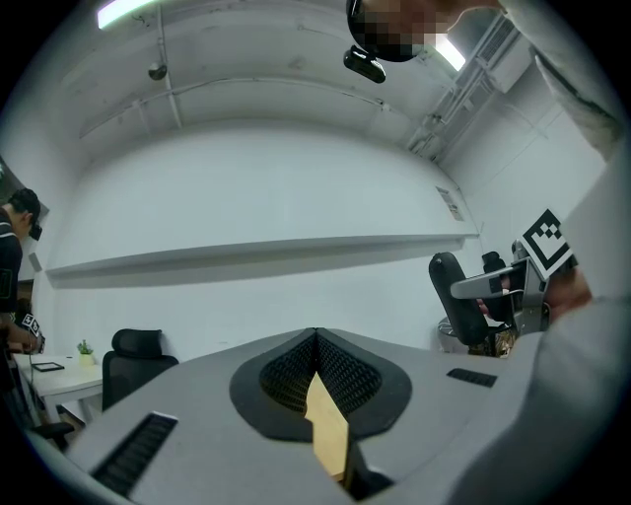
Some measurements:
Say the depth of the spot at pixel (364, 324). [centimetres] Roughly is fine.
89 cm
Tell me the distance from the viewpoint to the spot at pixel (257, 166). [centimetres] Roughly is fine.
101 cm
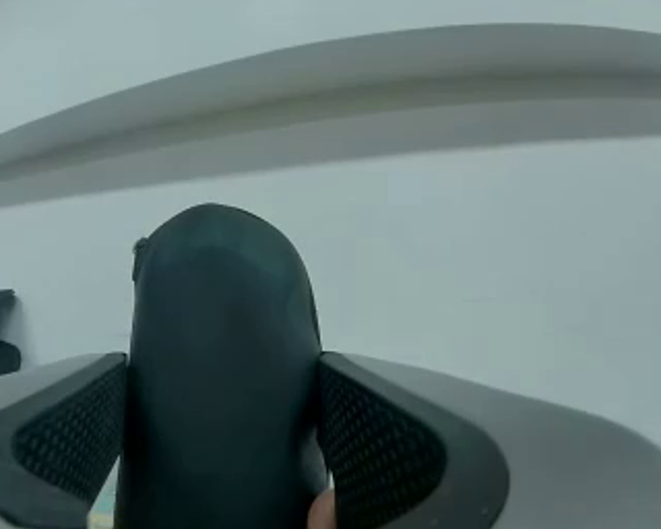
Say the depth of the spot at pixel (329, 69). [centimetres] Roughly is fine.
53 cm
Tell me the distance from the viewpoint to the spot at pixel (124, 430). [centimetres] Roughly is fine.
10 cm
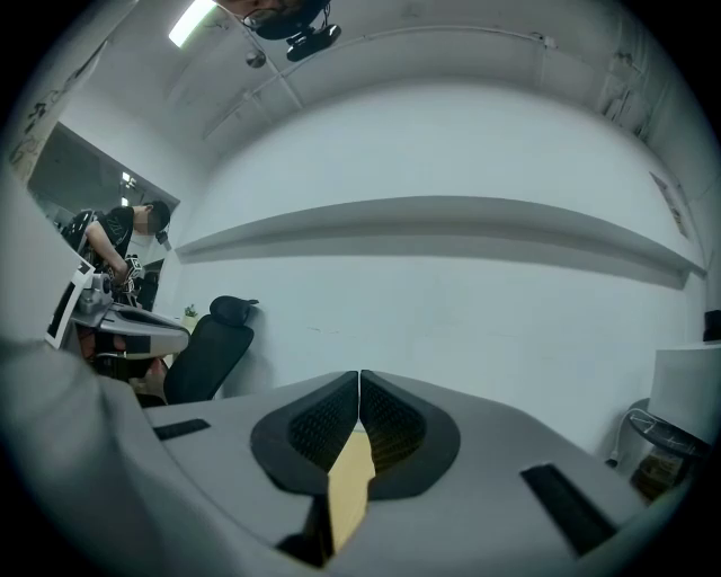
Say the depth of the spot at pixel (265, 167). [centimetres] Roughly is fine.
104 cm
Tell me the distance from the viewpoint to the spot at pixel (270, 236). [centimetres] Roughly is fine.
99 cm
